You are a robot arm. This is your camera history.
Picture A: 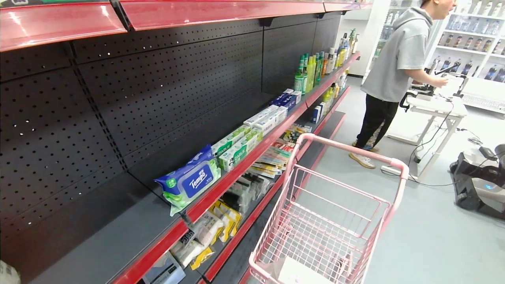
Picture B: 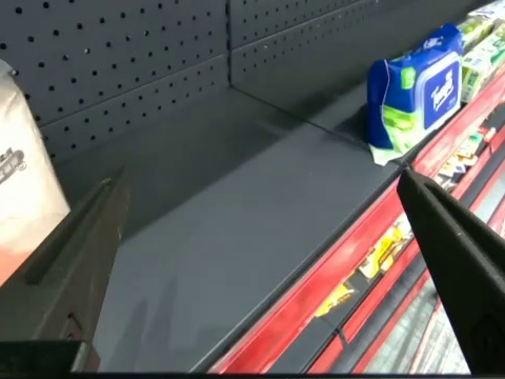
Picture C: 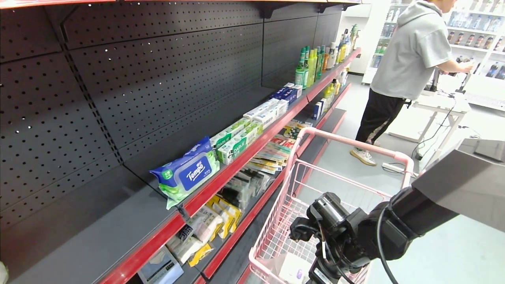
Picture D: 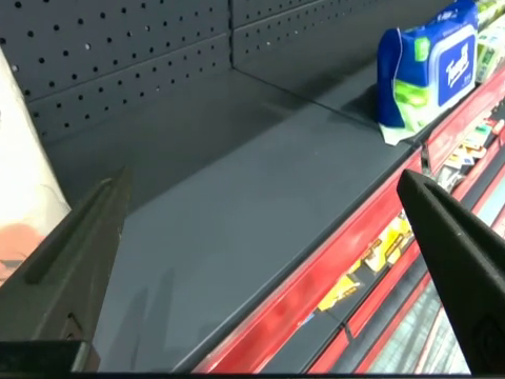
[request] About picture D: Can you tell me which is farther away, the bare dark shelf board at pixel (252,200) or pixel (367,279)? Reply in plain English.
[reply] Pixel (367,279), by depth.
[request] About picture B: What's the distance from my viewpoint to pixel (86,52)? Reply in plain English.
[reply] 39 cm, roughly.
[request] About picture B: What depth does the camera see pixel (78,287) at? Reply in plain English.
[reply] Around 8 cm.
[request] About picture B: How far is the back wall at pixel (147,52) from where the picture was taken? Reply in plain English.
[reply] Approximately 44 cm.
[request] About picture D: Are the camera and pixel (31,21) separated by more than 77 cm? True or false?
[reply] false
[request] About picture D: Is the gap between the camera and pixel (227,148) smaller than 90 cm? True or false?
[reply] true
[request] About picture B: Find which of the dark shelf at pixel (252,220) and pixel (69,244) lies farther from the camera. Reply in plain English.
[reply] The dark shelf at pixel (252,220) is more distant.
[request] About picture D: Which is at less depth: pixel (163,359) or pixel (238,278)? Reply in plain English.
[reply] It's pixel (163,359).
